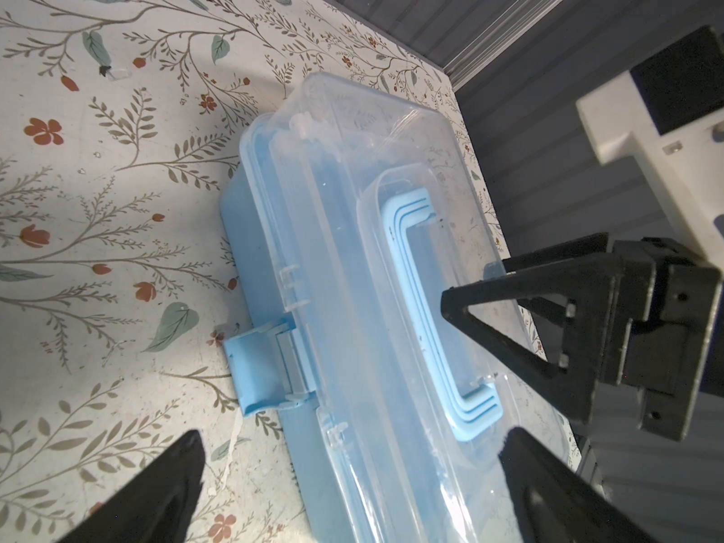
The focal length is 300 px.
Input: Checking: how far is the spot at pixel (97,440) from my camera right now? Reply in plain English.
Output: From the lens, the spot at pixel (97,440) is about 15.1 cm away.
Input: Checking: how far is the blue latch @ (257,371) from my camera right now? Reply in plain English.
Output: From the lens, the blue latch @ (257,371) is about 18.2 cm away.
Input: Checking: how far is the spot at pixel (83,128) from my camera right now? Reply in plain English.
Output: From the lens, the spot at pixel (83,128) is about 18.2 cm away.
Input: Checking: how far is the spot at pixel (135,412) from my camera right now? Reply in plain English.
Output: From the lens, the spot at pixel (135,412) is about 16.3 cm away.
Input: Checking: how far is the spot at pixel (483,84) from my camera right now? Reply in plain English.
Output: From the lens, the spot at pixel (483,84) is about 63.8 cm away.
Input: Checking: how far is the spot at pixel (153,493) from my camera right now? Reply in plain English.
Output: From the lens, the spot at pixel (153,493) is about 6.9 cm away.
